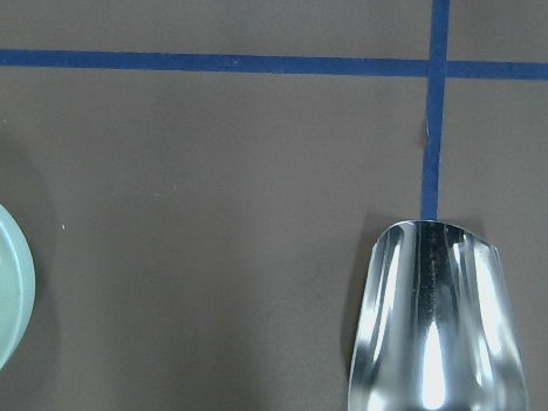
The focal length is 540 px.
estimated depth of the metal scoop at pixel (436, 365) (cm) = 30.1
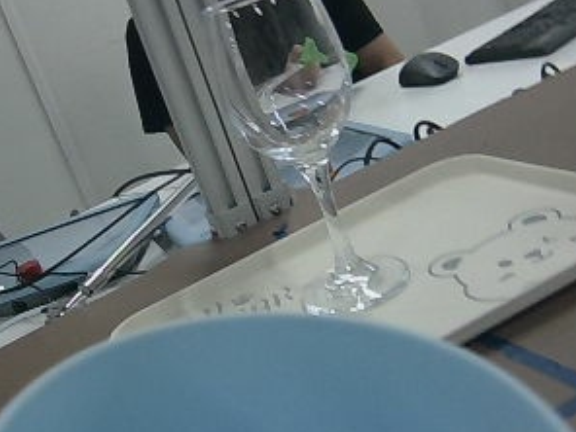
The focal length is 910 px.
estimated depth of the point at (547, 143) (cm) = 63.1
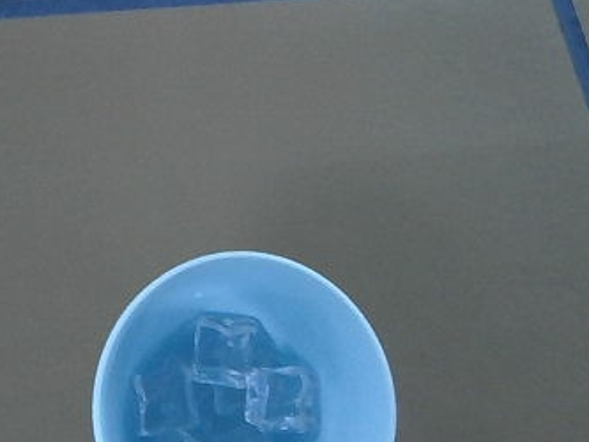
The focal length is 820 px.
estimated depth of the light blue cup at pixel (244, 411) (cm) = 26.7
